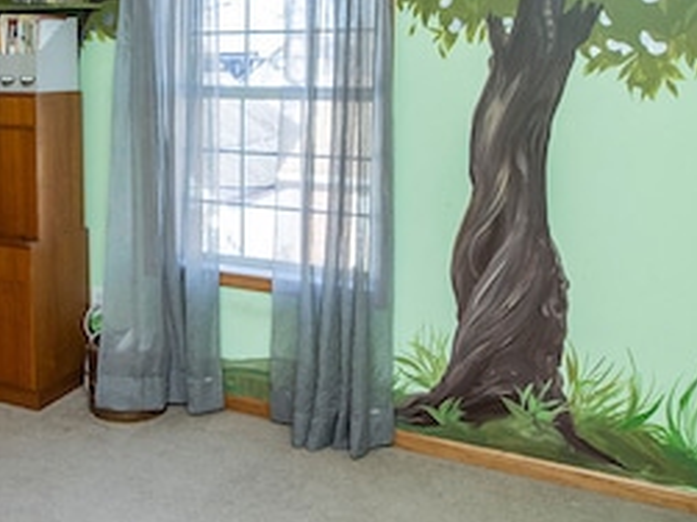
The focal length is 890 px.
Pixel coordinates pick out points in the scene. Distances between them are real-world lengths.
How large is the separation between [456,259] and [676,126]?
0.81 metres

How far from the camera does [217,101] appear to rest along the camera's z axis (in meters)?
3.43

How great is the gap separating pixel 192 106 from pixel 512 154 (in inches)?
46.7

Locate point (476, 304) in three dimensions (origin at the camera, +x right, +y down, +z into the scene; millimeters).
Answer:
(418, 136, 3291)

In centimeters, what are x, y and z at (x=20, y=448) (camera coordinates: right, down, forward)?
(-120, 69, 319)

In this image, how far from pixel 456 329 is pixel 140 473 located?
1218 mm

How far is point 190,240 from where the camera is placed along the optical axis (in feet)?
11.5

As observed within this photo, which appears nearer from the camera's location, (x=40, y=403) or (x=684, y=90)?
(x=684, y=90)

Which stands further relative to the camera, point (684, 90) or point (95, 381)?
point (95, 381)

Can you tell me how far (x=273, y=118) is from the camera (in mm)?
3481

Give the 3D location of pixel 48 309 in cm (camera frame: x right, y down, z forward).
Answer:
(-122, 20, 353)

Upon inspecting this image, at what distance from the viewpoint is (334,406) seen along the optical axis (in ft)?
11.1

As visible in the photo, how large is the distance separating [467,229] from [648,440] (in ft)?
2.85

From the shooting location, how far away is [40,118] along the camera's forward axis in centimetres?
338

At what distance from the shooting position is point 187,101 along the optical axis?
3.39 m

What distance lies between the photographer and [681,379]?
315 centimetres

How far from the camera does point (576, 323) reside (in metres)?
3.21

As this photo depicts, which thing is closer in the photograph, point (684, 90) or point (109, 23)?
point (684, 90)

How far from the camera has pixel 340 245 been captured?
10.7 ft

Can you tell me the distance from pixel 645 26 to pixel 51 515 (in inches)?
94.4

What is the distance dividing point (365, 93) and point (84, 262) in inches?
57.7
